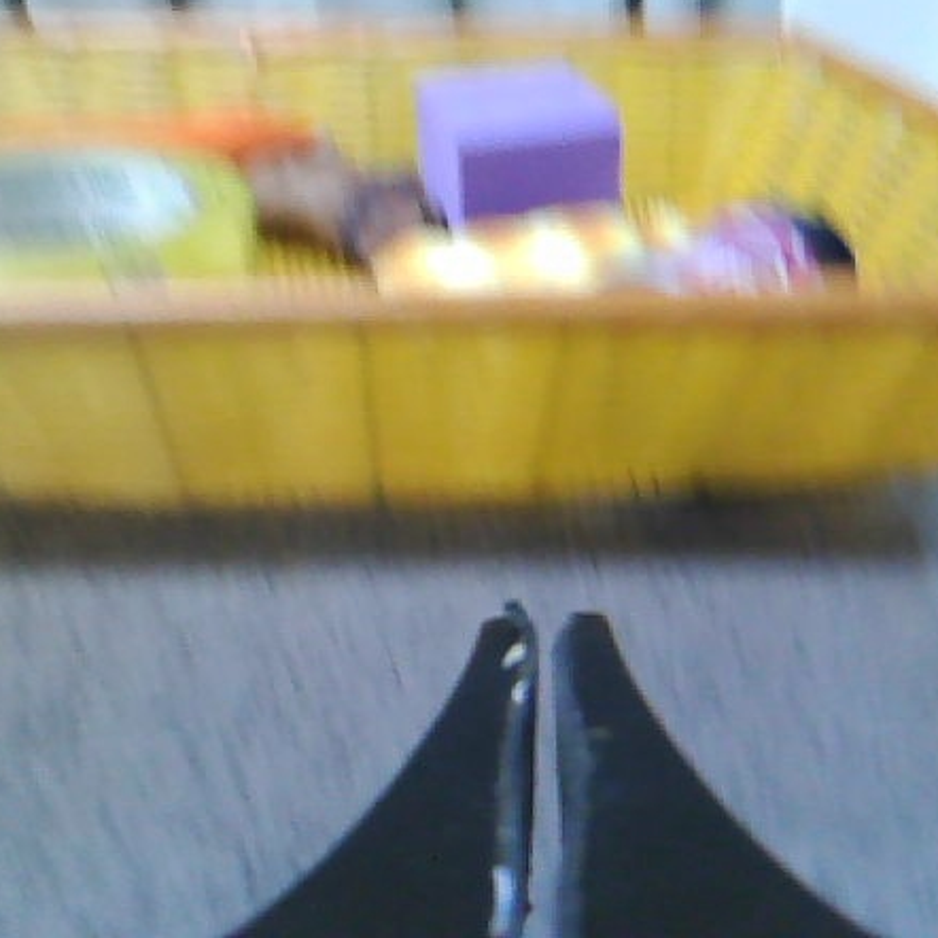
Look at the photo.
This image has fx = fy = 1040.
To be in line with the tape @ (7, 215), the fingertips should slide 0.161 metres left.
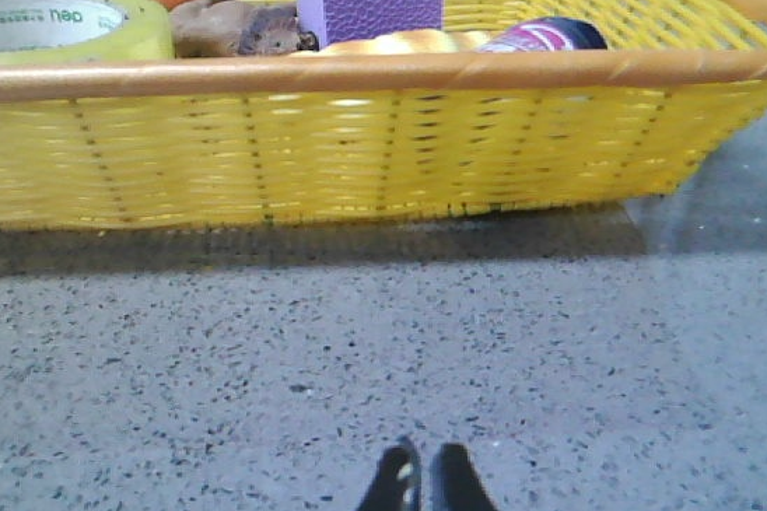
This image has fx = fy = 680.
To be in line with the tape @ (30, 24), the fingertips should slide 0.163 metres left.
